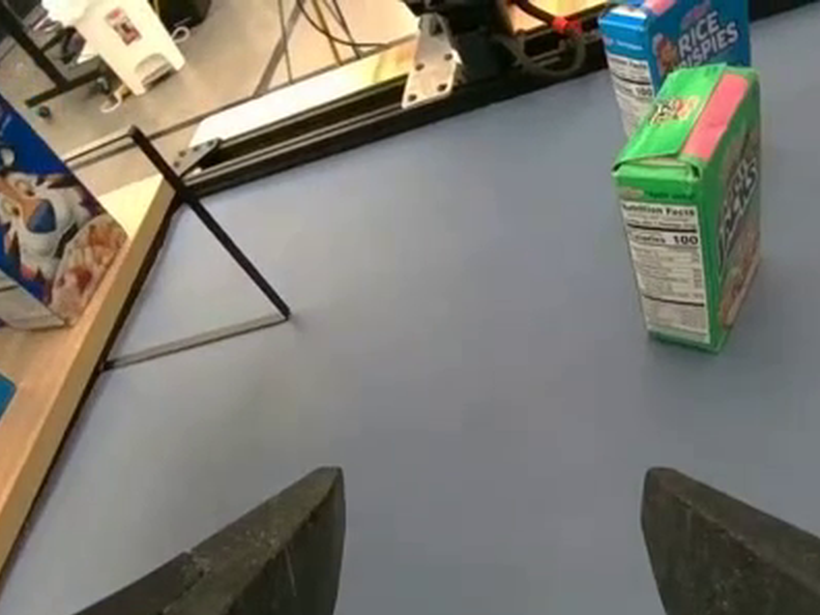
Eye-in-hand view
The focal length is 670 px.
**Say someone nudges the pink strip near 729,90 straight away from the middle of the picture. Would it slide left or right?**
Right.

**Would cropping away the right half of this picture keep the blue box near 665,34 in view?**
No.

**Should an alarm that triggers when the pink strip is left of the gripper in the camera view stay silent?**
Yes.

